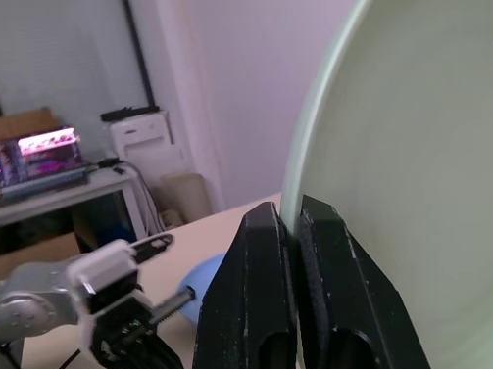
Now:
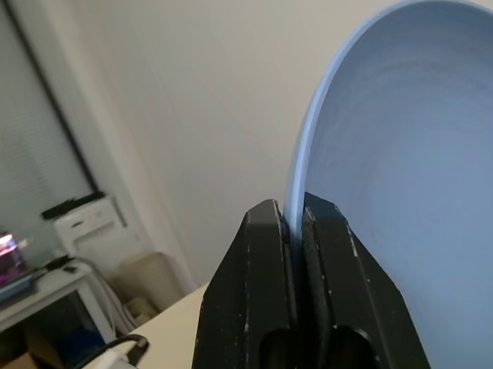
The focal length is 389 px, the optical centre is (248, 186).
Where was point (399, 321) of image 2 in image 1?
on the gripper
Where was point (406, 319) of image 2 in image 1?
on the gripper
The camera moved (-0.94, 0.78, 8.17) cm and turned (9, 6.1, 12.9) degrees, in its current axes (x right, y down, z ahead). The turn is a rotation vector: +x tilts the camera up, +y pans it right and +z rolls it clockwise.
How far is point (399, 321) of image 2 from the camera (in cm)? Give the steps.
In image 1: it moves with the camera, so can't triangulate
Depth by eye ≈ 6.2 cm
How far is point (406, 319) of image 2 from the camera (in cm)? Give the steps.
In image 1: it moves with the camera, so can't triangulate
Depth by eye ≈ 6.3 cm
